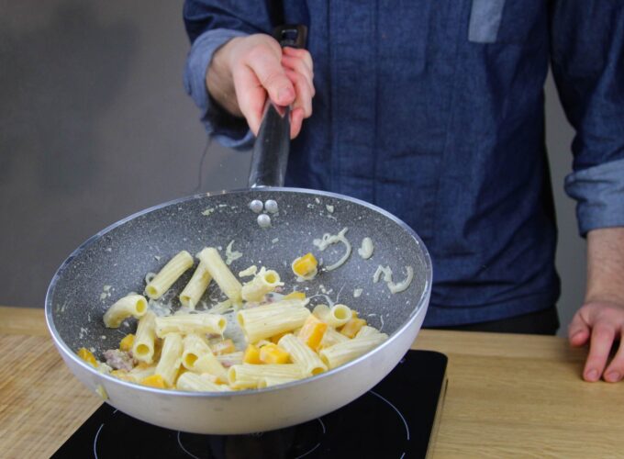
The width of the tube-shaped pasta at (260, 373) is 1.4 cm.
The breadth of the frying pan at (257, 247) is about 29.7 cm.
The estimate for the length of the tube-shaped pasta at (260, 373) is 5.0 cm.
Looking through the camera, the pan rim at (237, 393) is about 73.2 cm away.
